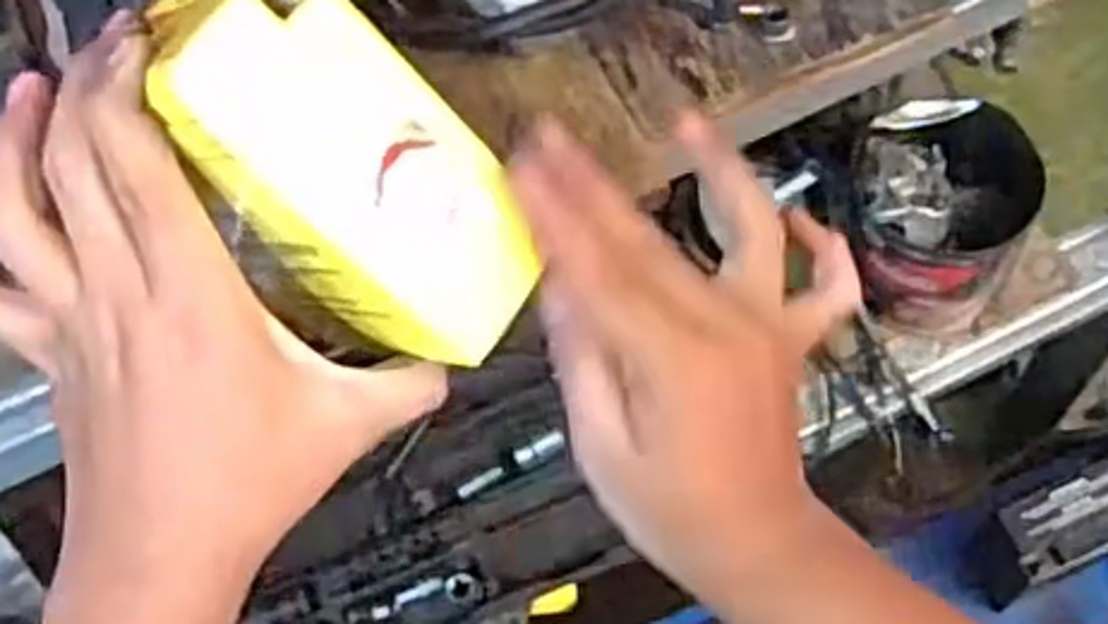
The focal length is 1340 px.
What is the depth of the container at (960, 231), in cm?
109.5
